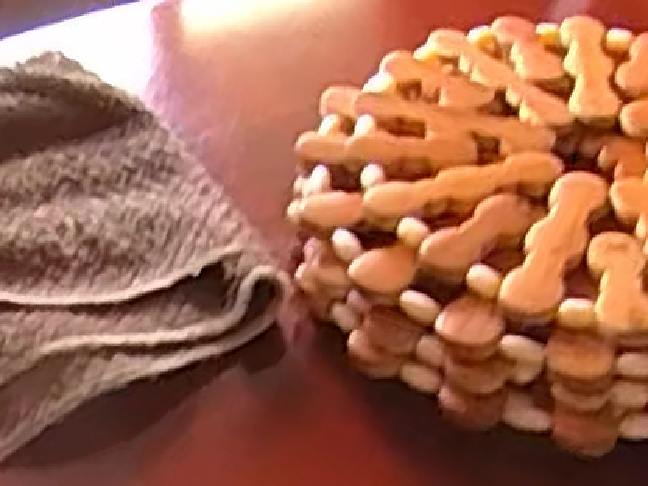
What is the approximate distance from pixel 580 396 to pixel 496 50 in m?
0.157

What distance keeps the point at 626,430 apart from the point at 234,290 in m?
0.119

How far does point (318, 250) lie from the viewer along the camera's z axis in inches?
13.97

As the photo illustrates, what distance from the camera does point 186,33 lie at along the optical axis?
57.5 cm

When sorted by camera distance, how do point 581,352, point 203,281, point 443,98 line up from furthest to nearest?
point 443,98, point 203,281, point 581,352

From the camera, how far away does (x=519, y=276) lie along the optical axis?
1.090 feet

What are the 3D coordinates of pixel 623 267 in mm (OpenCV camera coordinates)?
(87, 7, 337)

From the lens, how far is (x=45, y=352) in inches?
12.61

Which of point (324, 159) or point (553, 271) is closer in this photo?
point (553, 271)

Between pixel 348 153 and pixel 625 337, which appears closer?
pixel 625 337

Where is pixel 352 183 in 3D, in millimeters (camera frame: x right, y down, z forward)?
(9, -19, 369)

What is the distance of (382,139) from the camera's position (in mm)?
376

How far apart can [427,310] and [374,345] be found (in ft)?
0.060

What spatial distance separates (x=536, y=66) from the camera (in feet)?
1.376

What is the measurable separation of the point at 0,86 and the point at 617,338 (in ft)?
0.755

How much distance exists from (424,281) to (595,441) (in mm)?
65

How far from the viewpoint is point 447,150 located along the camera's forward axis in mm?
375

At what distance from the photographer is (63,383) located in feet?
1.031

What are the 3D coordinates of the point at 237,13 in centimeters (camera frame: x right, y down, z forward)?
(-4.2, -11.1, 56.3)

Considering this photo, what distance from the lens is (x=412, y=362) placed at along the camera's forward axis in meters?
0.330

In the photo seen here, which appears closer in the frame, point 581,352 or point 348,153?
point 581,352

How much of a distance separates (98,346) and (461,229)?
11.1 centimetres

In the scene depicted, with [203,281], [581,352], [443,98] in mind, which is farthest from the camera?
[443,98]
